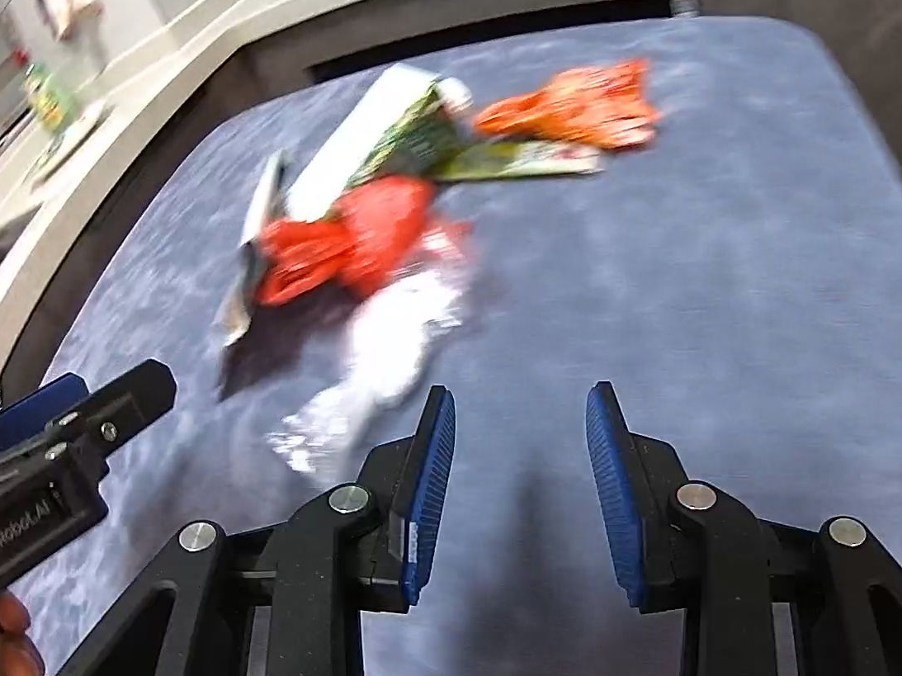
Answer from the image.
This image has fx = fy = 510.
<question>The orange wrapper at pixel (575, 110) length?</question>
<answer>about 10.6 cm</answer>
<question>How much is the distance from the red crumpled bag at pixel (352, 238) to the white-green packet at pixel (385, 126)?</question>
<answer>about 6.7 cm</answer>
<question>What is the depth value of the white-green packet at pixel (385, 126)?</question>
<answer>about 26.2 cm</answer>
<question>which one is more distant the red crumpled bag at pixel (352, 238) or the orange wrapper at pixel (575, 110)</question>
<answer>the orange wrapper</answer>
